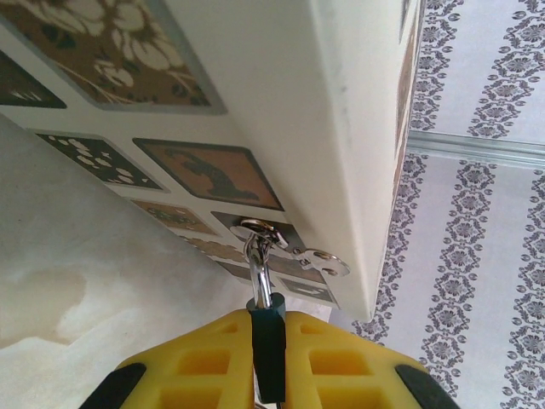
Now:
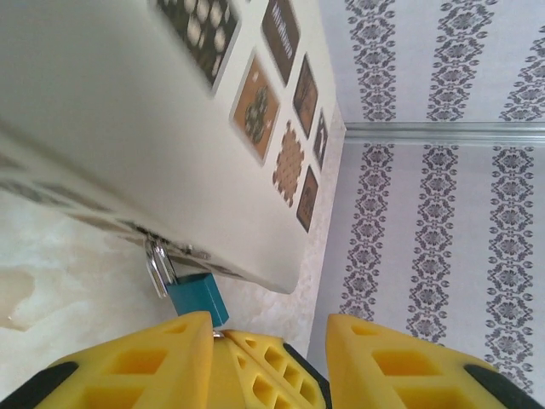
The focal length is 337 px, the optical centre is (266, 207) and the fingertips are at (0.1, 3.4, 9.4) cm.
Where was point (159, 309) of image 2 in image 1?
[202, 318]
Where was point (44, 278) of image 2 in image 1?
[97, 281]
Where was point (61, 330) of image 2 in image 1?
[105, 342]
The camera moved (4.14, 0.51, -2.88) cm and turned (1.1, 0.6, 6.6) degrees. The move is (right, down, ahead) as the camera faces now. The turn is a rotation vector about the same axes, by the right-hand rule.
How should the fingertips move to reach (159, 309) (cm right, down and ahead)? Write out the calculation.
Match in image 1: (202, 318)
Lens distortion: small
Without the rotation = (202, 318) rotated by (-1.1, -0.6, -6.6) degrees = (212, 332)
Shift in x = 212 − 159 = 53 px
Pixels from centre = 212 − 266 = -54 px
Depth = (focal length × move right − pixels from centre × move ahead) / shift = (337 × 4.14 − (-54) × (-2.88)) / 53 = (1395.18 − 155.52) / 53 = 1239.66 / 53 = 23.4 cm
Right of the camera = (x − centre x) × depth / focal length = (159 − 266) × 23.4 / 337 = -7.4 cm
Down from the camera = (y − centre y) × depth / focal length = (309 − 207) × 23.4 / 337 = 7.1 cm
Offset = (right, down, depth) − fingertips = (-7.4, 7.1, 23.4) − (0.1, 3.4, 9.4) = (-7.5, 3.7, 14.0) cm
Between the fingers? no
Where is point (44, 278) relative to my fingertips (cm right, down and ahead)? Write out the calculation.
Match in image 1: (97, 281)
Lens distortion: small
Without the rotation = (97, 281) rotated by (-1.1, -0.6, -6.6) degrees = (102, 308)
Shift in x = 102 − 44 = 58 px
Pixels from centre = 102 − 266 = -164 px
Depth = (focal length × move right − pixels from centre × move ahead) / shift = (337 × 4.14 − (-164) × (-2.88)) / 58 = (1395.18 − 472.32) / 58 = 922.86 / 58 = 15.9 cm
Right of the camera ≈ -10.6 cm
Down from the camera ≈ 3.4 cm
Offset = (right, down, depth) − fingertips = (-10.6, 3.4, 15.9) − (0.1, 3.4, 9.4) = (-10.7, 0.0, 6.5) cm
Between the fingers? no
